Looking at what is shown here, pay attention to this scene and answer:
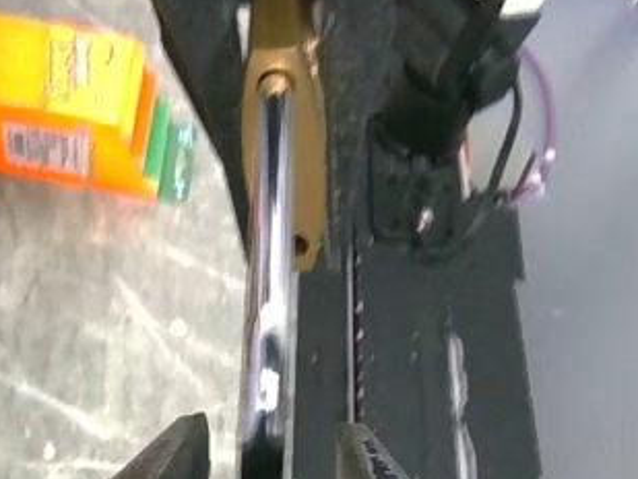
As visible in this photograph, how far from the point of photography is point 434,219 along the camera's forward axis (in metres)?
0.573

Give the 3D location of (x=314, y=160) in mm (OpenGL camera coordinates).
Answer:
(-1, 17, -184)

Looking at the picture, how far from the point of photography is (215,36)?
7.10 inches

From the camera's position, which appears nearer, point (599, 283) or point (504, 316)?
point (504, 316)

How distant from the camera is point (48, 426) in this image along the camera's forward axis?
429 millimetres

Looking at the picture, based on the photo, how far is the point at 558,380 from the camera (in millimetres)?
526

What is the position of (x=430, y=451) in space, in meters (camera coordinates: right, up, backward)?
(0.067, -0.127, -0.474)

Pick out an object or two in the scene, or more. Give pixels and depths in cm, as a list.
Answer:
- orange box (48, 102): 47.6 cm

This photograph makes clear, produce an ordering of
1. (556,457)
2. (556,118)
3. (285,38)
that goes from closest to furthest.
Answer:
(285,38)
(556,457)
(556,118)

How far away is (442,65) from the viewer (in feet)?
1.687

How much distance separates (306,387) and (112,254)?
0.480ft

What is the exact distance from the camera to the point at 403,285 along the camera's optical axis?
54.2 cm

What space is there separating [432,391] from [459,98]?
0.632 ft

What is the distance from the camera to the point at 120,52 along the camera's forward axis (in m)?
0.512

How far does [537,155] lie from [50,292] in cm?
38.3

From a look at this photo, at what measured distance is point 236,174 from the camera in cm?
19.9

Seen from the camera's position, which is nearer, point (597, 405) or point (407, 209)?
point (597, 405)

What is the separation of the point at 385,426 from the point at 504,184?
0.232m
